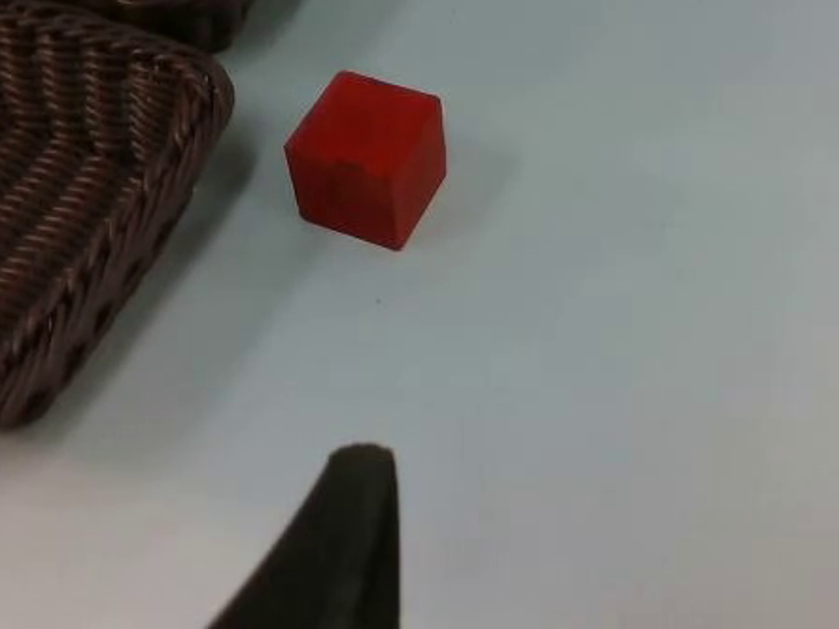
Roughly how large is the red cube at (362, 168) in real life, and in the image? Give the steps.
Real span: about 6.7 cm
Endpoints: (341, 232), (391, 83)
Span in the image = sqrt((391 - 341)^2 + (232 - 83)^2) = 157 px
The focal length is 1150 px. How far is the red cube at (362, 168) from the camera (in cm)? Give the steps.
Distance from the camera = focal length * real span / span in the image = 1150 * 6.7 / 157 = 49.1 cm
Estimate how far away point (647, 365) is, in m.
0.447
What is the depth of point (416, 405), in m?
0.441
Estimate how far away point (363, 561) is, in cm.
8.7
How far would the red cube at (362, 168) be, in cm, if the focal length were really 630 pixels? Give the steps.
Distance from the camera = focal length * real span / span in the image = 630 * 6.7 / 157 = 26.9 cm
